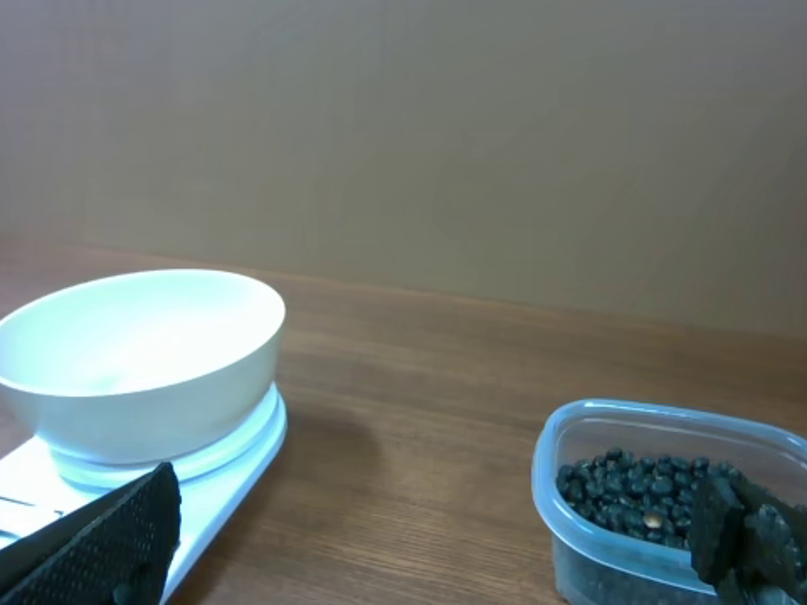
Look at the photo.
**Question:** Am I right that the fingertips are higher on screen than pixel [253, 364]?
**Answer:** no

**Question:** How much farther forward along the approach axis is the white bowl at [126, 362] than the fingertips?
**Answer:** approx. 26.4 cm

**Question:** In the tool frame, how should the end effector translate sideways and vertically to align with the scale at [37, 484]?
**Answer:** left by 23.8 cm, down by 15.6 cm

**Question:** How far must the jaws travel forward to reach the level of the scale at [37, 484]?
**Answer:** approx. 16.8 cm

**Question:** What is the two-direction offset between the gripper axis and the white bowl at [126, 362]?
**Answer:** left by 23.1 cm, down by 13.1 cm

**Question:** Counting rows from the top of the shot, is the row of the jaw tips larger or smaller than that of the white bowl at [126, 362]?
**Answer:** larger

